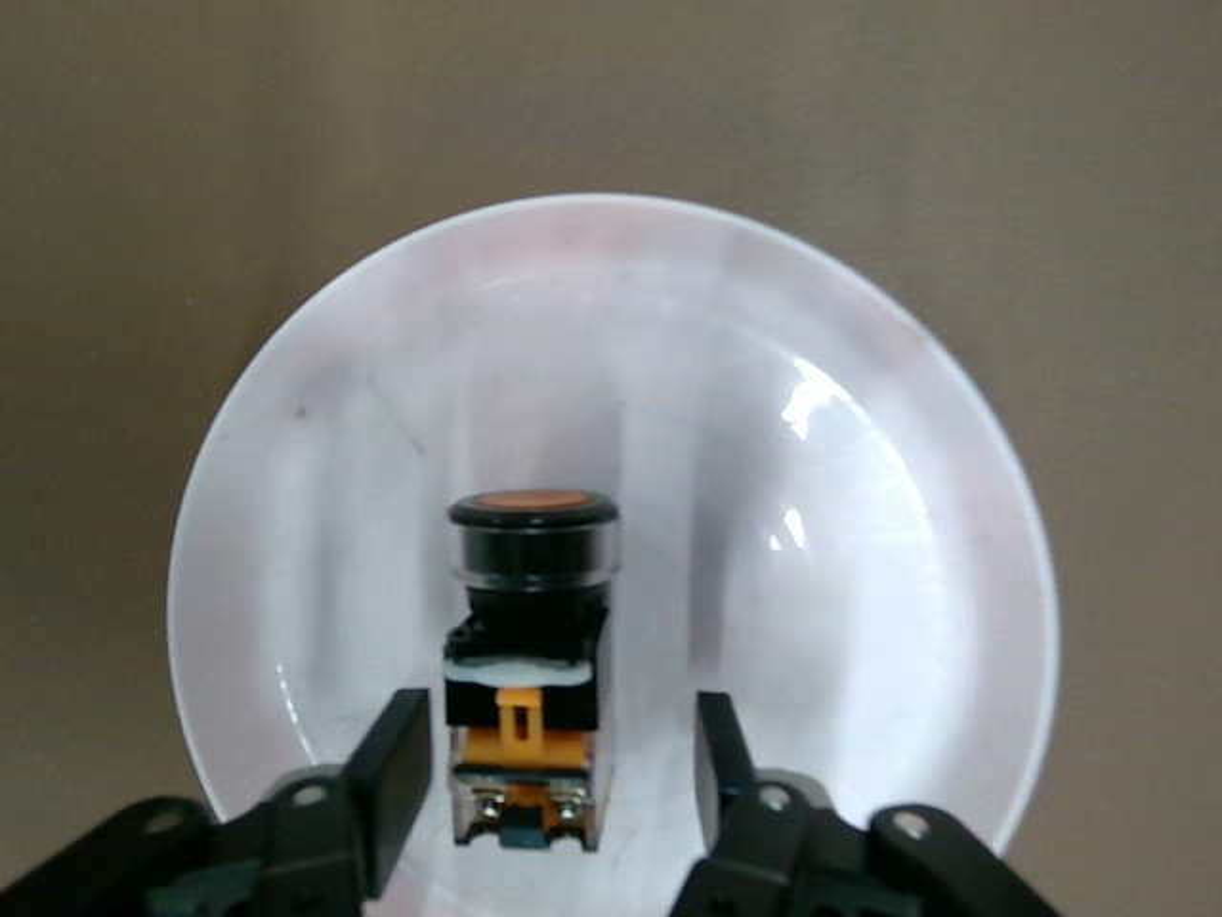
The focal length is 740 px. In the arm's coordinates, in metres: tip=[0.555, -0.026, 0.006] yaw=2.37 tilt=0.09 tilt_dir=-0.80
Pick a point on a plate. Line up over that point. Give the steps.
Plate: at (837, 564)
Where the gripper would land: (567, 730)
Offset right in the picture ≈ 0.059 m
Offset up in the picture ≈ 0.037 m
Picture right, in the arm's axes = (cos(yaw), sin(yaw)) = (cos(2.37), sin(2.37)) = (-0.717, 0.697)
Picture up, in the arm's axes = (-sin(yaw), cos(yaw)) = (-0.697, -0.717)
Move = offset right * picture right + offset up * picture up = 0.059 * (-0.717, 0.697) + 0.037 * (-0.697, -0.717) = (-0.068, 0.015) m
Goal = tip + move = (0.555, -0.026) + (-0.068, 0.015) = (0.487, -0.011) m
Distance to move = sqrt((-0.068)^2 + 0.015^2) = 0.070 m
Lined up before moving (within 0.02 m)? 0.070 >= 0.02, so no
